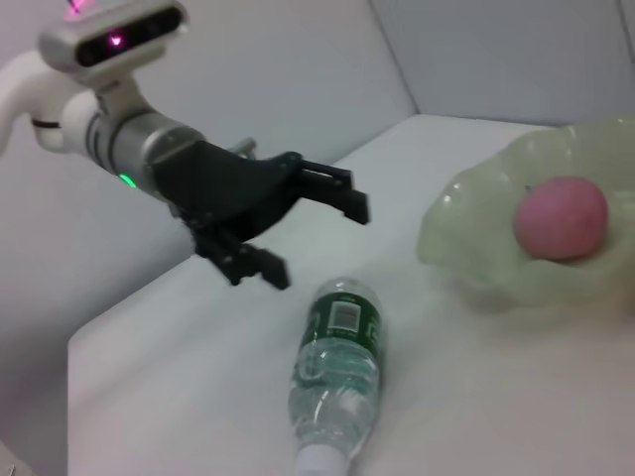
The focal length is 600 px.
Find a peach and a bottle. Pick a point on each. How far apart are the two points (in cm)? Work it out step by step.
Peach: at (561, 217), depth ≈ 42.6 cm
Bottle: at (337, 377), depth ≈ 38.6 cm
Difference across the image ≈ 18.9 cm
Depth difference = 42.6 − 38.6 = 4.0 cm
Straight-line distance = √(difference across the image² + depth difference²) = √(18.9² + 4.0²) = 19.3 cm
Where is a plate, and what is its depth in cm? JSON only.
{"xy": [475, 248], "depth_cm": 49.9}
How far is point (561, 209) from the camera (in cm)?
42.7
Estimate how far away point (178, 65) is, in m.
0.817
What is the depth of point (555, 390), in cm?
36.3
